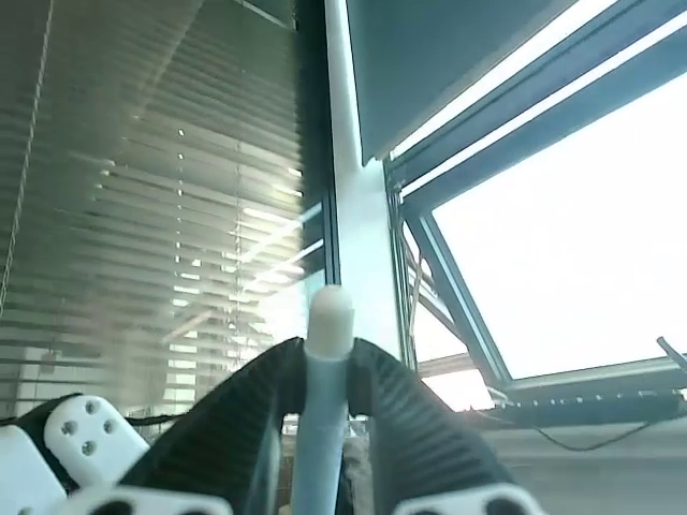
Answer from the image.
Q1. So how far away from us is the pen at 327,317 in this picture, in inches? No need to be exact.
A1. 5in

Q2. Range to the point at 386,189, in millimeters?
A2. 1074mm

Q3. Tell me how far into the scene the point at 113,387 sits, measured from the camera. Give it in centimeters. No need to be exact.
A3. 66cm

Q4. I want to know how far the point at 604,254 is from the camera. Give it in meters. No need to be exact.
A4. 0.81m

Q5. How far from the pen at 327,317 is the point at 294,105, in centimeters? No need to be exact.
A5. 94cm

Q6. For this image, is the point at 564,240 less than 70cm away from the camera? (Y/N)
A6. N

